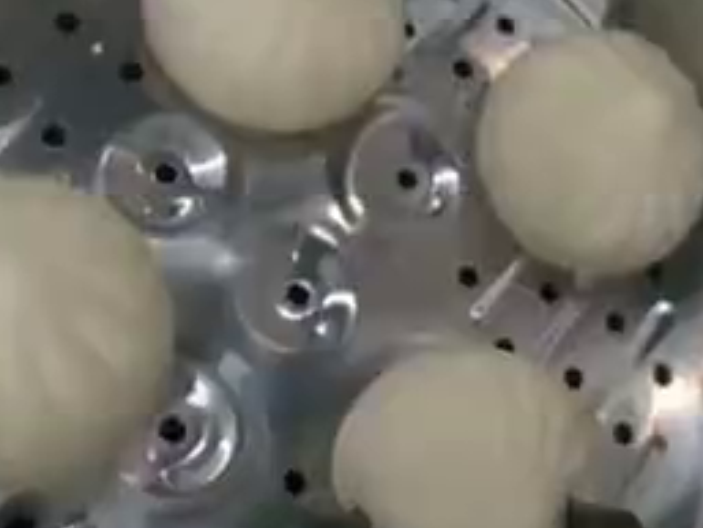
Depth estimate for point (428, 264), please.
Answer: Around 267 mm.
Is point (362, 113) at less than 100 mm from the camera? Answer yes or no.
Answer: no
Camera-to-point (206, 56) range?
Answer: The depth is 241 mm.
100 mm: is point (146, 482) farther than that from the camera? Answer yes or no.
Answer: yes
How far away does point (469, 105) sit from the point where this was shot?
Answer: I'd say 286 mm.
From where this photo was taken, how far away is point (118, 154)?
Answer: Estimated at 258 mm.
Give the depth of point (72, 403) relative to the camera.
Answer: Somewhere near 193 mm.
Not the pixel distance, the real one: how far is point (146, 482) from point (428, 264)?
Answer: About 101 mm, straight-line.
